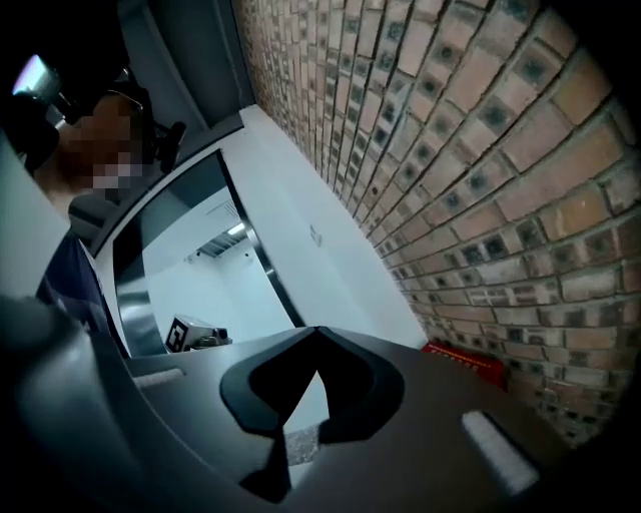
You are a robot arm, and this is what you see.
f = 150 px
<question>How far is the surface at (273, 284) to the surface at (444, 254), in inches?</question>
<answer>31.6 in</answer>
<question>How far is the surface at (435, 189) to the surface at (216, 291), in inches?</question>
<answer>174.9 in</answer>
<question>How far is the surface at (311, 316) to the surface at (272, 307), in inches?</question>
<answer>135.1 in</answer>
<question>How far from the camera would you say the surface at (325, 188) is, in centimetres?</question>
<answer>80.2 cm</answer>
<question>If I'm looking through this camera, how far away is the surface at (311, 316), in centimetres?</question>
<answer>80.4 cm</answer>
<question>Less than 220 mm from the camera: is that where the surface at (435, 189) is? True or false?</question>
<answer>false</answer>
